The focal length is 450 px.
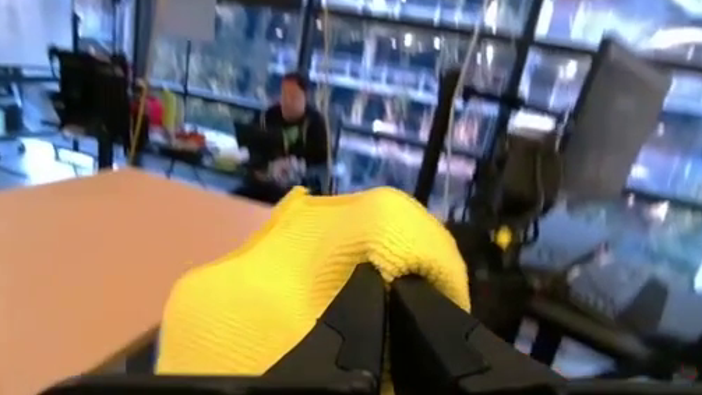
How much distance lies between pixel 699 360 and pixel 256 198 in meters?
1.81

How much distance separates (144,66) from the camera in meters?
3.88

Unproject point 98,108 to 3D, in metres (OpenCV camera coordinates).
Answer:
(-1.346, -0.476, 2.344)

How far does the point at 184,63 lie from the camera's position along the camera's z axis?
12.571ft

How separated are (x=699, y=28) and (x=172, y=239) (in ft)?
11.17

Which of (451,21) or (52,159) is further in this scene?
(52,159)

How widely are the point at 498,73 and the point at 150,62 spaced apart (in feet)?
9.45

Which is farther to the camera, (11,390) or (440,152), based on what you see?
(440,152)

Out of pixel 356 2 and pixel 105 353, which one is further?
pixel 356 2

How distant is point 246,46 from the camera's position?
3706mm

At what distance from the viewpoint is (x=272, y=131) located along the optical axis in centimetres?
244.6

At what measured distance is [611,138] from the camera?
1.09 metres

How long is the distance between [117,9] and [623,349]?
14.313 feet

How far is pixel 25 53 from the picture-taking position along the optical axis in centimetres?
367.5

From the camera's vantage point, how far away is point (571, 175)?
1012 millimetres

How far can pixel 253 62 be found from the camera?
372.2 cm

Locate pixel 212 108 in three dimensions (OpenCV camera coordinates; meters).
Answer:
(-1.204, -0.776, 3.891)

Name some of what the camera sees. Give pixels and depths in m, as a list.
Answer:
- person (286, 133): 2.458 m
